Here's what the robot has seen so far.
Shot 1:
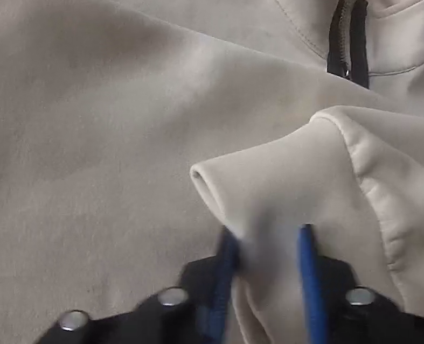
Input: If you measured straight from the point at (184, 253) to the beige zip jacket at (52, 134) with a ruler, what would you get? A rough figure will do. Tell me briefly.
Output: About 65 millimeters.
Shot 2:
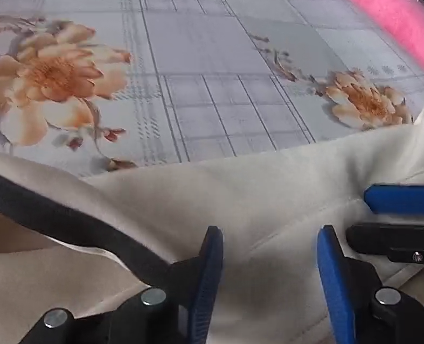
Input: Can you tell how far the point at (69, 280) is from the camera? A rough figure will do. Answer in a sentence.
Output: I'd estimate 127 millimeters.
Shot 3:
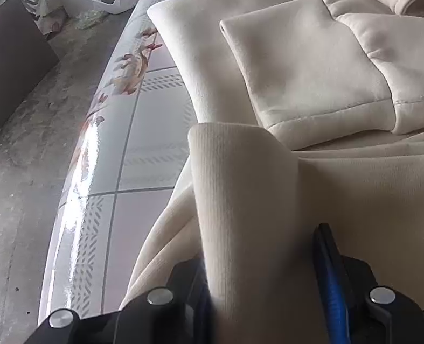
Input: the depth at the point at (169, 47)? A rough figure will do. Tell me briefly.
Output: Somewhere near 221 millimeters.
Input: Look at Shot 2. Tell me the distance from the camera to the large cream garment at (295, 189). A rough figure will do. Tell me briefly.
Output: Close to 165 millimeters.
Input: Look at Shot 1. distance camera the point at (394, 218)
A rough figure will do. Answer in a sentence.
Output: Its depth is about 134 millimeters.
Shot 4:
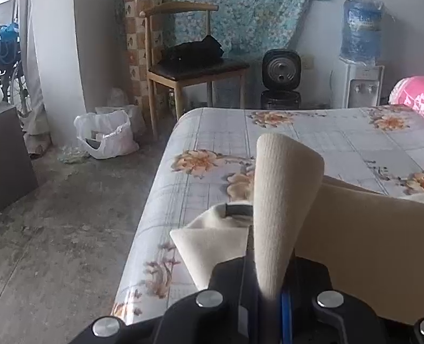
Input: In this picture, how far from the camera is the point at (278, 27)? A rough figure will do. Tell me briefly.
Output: Close to 1922 millimeters.
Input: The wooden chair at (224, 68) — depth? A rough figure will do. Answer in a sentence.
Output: The depth is 1461 millimeters.
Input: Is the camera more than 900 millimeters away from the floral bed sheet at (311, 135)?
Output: nope
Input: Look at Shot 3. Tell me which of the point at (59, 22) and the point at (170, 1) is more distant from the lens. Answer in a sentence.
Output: That would be the point at (59, 22).
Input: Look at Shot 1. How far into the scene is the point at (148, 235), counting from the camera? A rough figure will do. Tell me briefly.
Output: 119 millimeters.
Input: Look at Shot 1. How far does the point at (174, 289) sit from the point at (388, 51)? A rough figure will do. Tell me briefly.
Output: Straight line: 223 millimeters.
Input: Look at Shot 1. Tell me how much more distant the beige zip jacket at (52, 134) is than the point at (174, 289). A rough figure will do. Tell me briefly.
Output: 22 millimeters more distance.
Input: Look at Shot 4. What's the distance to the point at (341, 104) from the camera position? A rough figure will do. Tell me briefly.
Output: Maybe 1969 millimeters.
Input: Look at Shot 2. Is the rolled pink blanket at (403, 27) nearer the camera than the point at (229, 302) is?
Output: nope
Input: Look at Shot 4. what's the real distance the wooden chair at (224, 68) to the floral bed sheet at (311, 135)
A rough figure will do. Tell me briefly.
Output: Just about 921 millimeters.
